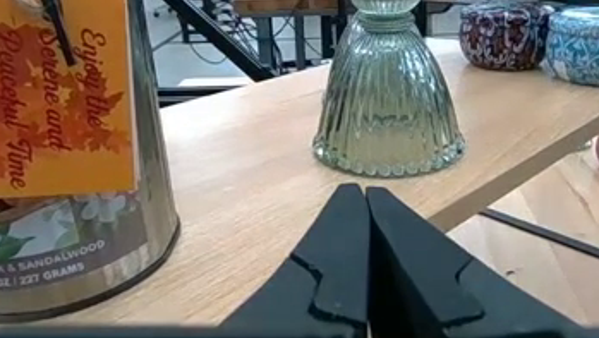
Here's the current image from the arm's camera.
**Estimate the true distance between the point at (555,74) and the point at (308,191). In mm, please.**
209 millimetres

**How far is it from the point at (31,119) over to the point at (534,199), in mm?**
475 millimetres

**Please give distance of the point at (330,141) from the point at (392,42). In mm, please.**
51 millimetres

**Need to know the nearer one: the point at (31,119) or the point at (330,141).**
the point at (31,119)

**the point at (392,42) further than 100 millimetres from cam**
yes

